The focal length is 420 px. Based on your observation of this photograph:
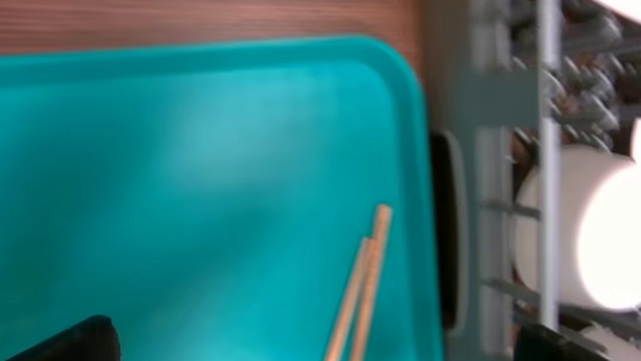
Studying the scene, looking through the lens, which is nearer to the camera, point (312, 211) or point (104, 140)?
point (104, 140)

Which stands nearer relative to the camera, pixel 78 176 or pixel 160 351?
pixel 78 176

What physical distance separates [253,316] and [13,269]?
145 millimetres

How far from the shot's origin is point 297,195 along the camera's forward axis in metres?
0.285

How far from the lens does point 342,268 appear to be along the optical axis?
301 millimetres

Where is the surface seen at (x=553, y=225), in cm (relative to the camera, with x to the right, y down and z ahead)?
(13.0, 2.5, 23.0)

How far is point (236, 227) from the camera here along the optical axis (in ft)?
0.895

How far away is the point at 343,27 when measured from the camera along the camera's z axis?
28.9cm

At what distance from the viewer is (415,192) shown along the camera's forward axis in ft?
0.999

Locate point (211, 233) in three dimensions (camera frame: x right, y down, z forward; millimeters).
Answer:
(-70, 34, 268)

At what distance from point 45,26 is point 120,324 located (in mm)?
179

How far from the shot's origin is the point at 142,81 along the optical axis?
0.809 ft

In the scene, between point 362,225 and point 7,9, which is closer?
point 7,9

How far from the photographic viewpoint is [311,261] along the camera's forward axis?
0.960 ft

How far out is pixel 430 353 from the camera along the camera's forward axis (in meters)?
0.322

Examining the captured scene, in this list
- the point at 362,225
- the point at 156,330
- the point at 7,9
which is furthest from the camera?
the point at 362,225

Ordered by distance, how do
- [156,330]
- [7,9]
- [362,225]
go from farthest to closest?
[362,225] → [156,330] → [7,9]

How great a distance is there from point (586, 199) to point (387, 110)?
0.140 m

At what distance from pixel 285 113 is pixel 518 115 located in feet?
0.466

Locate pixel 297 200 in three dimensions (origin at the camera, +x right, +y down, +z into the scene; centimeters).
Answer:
(-1.6, 1.4, 28.6)

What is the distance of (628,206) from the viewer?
10.18 inches

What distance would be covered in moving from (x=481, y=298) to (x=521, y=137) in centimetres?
11.1

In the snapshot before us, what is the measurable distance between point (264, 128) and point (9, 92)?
142 millimetres
